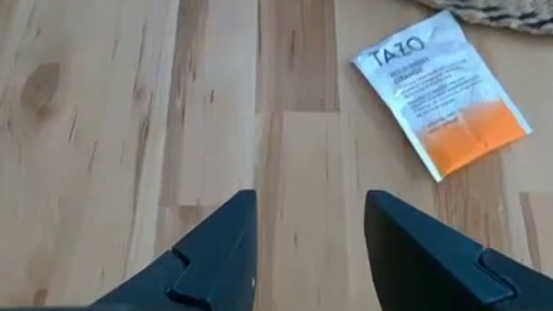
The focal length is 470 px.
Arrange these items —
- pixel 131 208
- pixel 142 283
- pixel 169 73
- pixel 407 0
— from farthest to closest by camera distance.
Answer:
pixel 407 0 → pixel 169 73 → pixel 131 208 → pixel 142 283

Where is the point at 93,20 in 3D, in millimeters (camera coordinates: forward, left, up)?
(248, 99, 73)

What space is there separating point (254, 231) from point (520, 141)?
20.0 cm

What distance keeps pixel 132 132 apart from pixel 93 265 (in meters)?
0.064

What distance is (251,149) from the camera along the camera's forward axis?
229 millimetres

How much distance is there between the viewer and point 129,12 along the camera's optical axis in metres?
0.251

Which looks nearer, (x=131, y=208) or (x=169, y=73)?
(x=131, y=208)

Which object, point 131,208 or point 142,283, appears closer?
point 142,283

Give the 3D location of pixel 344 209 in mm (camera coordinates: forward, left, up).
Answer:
(222, -32, -25)

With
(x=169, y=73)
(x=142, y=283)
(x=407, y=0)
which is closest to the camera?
(x=142, y=283)

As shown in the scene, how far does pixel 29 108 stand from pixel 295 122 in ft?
0.437

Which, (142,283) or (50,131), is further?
(50,131)

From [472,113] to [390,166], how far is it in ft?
0.173

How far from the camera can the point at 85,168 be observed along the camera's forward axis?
0.221 metres

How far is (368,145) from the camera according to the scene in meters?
0.234

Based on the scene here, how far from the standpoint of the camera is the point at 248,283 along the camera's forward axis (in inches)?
3.48

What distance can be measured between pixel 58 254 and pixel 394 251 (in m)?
0.170

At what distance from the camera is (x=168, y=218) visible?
0.216 m

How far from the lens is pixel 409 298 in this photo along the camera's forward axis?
0.271ft

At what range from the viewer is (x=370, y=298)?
210 millimetres

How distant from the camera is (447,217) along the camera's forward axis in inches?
8.83

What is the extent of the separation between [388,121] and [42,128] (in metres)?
0.173

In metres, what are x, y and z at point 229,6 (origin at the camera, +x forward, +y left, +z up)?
(0.256, 0.026, 0.083)
